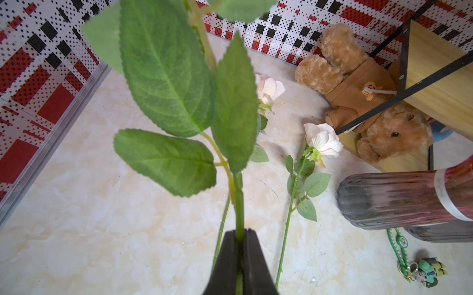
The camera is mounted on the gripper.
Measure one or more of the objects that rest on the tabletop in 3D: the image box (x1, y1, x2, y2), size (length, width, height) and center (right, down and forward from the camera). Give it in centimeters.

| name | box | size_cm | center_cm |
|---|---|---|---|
| white artificial rose | [304, 123, 343, 158] | [8.3, 5.0, 6.5] | [18.3, -1.4, 36.2] |

